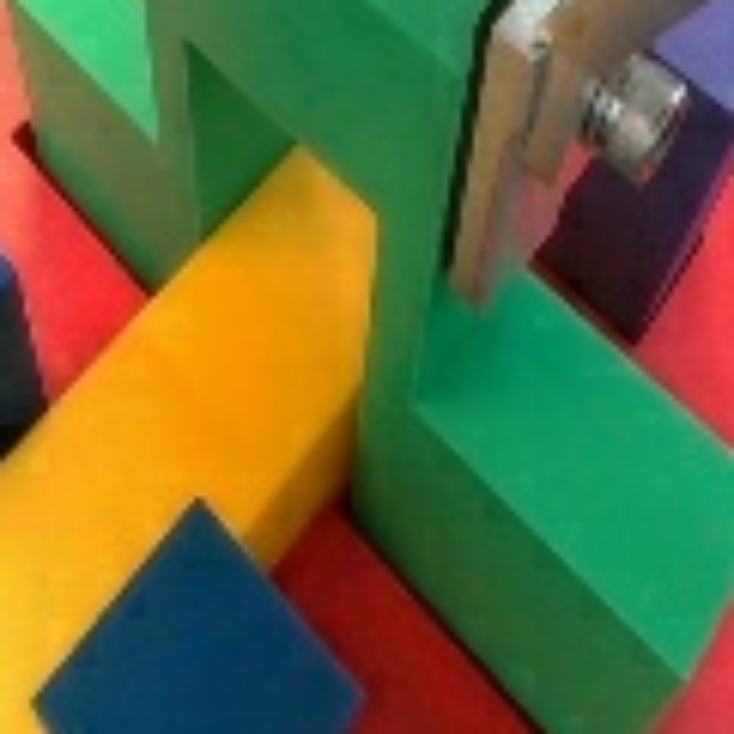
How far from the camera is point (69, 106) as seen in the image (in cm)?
19.8

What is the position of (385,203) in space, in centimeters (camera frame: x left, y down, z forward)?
(-0.2, -1.8, 13.7)

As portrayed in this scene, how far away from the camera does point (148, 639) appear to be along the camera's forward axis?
0.122m

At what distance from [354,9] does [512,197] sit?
0.091ft

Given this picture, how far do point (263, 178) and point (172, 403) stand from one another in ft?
0.150

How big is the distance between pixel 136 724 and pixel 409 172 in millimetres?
64

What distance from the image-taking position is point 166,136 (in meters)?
0.175

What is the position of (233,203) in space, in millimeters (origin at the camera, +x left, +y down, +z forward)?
(27, -25, 190)

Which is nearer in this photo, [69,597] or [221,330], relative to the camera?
[69,597]

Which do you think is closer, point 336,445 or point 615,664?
point 615,664

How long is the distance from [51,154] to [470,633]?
12.6 centimetres

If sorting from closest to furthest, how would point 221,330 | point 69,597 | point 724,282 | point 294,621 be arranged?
point 294,621
point 69,597
point 221,330
point 724,282

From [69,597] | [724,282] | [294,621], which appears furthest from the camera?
[724,282]

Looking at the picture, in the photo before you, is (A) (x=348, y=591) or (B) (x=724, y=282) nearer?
(A) (x=348, y=591)

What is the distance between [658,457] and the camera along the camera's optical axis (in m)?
0.160

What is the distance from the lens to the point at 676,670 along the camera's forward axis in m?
0.145

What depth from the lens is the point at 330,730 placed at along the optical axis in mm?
121

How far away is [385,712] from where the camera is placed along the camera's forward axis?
178 mm

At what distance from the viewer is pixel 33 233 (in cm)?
20.8

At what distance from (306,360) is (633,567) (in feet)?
0.199

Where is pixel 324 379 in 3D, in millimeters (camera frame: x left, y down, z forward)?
(8, 1, 171)

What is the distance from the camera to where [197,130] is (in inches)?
6.66

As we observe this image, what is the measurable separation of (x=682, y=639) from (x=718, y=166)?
6.9 cm
